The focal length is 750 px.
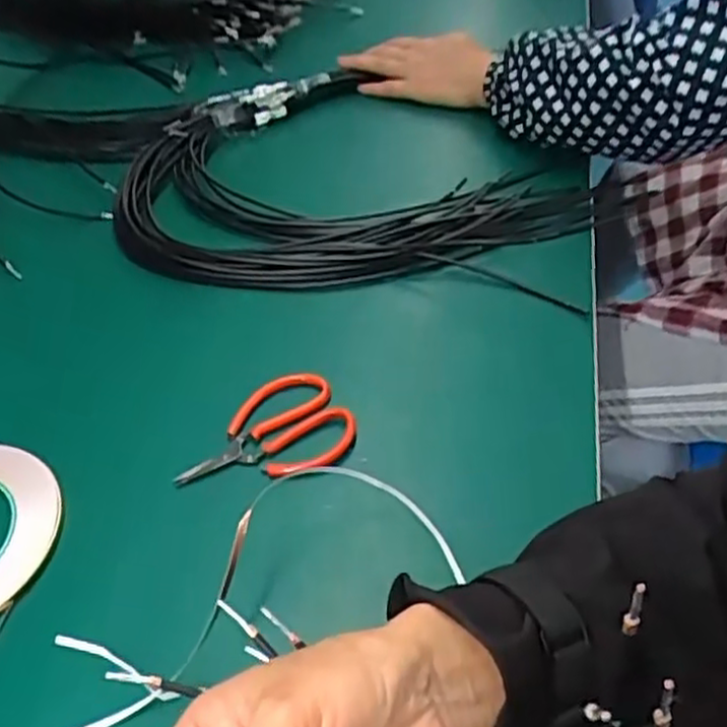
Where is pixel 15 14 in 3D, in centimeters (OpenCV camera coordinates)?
(-44.6, -44.8, 96.5)

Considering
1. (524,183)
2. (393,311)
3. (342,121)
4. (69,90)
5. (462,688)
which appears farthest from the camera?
(69,90)

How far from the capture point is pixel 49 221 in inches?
25.62

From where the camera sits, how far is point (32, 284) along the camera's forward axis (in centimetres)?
61.8

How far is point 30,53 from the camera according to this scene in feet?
3.072

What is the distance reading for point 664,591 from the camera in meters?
0.324

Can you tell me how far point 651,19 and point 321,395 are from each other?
0.357 m

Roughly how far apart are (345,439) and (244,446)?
0.065 metres

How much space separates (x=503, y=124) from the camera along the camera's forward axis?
0.675 m

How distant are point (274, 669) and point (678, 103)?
0.481 metres

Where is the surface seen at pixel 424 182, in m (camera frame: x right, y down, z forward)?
(0.065, -0.193, 0.800)

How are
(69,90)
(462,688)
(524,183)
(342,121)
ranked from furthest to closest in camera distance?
(69,90) → (342,121) → (524,183) → (462,688)

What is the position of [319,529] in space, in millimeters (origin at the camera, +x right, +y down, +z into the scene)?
(-26, 99, 448)

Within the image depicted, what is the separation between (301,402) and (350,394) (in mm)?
34

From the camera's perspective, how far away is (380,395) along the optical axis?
1.683ft

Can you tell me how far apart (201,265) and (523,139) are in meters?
0.305

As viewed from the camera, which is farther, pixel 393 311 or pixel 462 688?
pixel 393 311

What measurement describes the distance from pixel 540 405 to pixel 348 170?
37.3cm

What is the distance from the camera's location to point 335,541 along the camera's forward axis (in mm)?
445

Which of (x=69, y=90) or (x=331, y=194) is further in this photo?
(x=69, y=90)

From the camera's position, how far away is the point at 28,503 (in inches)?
19.12

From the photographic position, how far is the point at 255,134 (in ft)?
2.490
